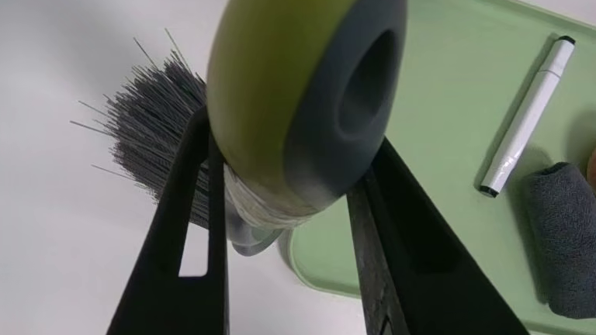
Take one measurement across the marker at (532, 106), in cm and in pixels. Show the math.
Physical size ≈ 15.4 cm
Edge pixels: (487, 195), (568, 37)
Size in the image = √((568 − 487)² + (195 − 37)²) = 178 px
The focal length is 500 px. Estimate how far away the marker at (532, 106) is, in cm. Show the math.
Distance = focal length × physical size ÷ size in the image = 500 × 15.4 ÷ 178 = 43.3 cm
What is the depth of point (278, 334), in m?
0.39
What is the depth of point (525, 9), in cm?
42.8
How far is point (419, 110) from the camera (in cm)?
41.3
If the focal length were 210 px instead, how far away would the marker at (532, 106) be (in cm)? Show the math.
Distance = focal length × physical size ÷ size in the image = 210 × 15.4 ÷ 178 = 18.2 cm
